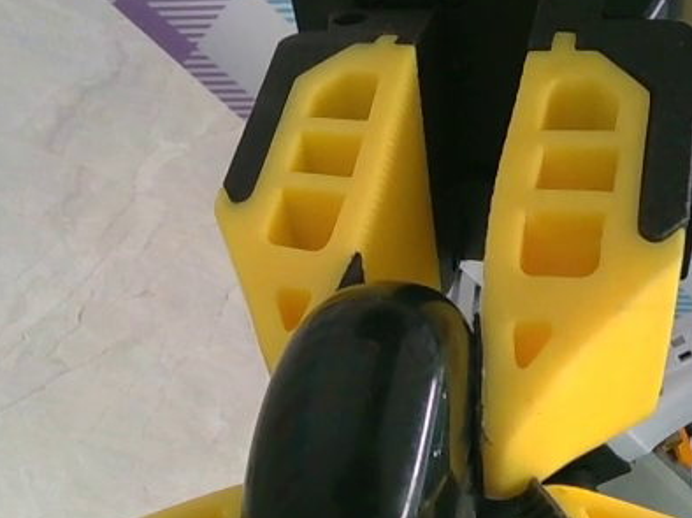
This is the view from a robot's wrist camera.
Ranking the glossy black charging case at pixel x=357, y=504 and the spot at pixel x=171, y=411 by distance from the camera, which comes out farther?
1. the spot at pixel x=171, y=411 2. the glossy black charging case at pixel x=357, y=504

1.

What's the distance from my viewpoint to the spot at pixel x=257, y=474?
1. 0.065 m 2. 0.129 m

1.

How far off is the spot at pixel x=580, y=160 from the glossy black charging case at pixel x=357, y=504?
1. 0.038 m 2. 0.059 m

2.

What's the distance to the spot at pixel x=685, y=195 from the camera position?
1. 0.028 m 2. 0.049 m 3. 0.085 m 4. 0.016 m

3.

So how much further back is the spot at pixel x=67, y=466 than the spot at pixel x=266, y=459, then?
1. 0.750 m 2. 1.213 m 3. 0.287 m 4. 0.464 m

3.

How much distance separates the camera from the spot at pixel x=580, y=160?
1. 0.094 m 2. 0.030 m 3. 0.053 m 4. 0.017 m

1.

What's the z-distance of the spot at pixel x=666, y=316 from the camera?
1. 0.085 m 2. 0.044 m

1.

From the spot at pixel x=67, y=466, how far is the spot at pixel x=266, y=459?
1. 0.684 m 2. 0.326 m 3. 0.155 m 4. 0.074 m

2.

